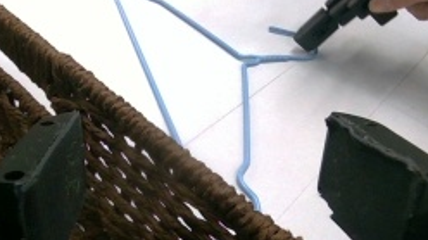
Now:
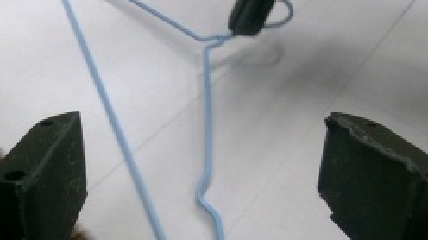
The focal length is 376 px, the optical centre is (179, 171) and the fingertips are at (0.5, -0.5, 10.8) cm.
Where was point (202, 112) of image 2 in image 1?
[241, 119]
